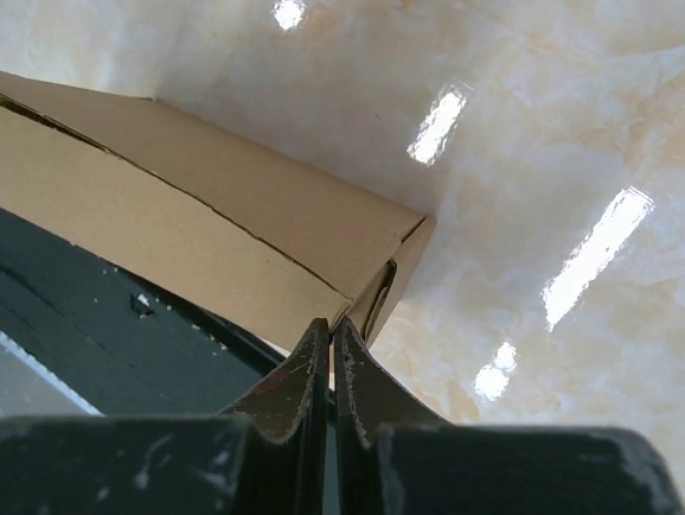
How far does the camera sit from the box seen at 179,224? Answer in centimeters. 17.2 cm
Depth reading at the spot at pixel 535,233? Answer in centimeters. 22.7 cm
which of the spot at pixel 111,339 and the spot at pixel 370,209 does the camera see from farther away the spot at pixel 111,339
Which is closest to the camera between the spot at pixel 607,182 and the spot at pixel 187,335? the spot at pixel 607,182
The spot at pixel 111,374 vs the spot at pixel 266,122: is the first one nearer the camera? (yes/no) no
